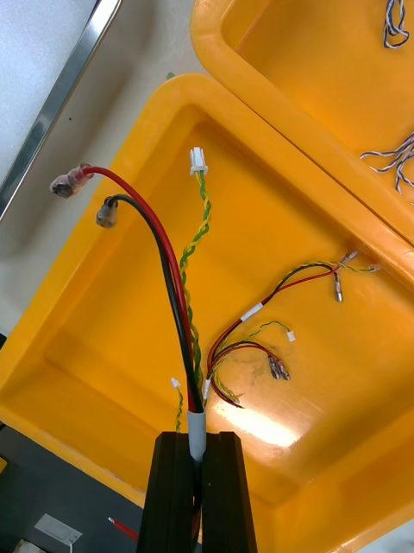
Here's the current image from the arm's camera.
From the lens, the surface at (234, 126) is about 178 millimetres away.
Comparing the surface at (311, 526) and the surface at (91, 491), the more distant object is the surface at (91, 491).
The depth of the surface at (152, 424) is 347 millimetres.
In camera coordinates, the surface at (280, 79) has a depth of 223 millimetres.
The surface at (326, 193) appears at a camera distance of 186 millimetres.
